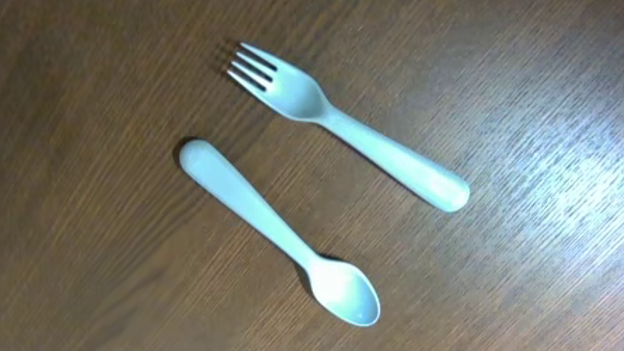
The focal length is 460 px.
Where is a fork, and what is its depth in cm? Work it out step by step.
Location: (269, 77)
Edges: (236, 55), (461, 206)
Size in pixels = √((461 - 236)² + (206 - 55)²) = 271 px
Real size ≈ 15.9 cm
Depth = focal length · real size / size in pixels = 460 · 15.9 / 271 = 27.0 cm
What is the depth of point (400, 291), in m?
0.301
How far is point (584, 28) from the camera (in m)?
0.249
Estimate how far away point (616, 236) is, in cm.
29.1
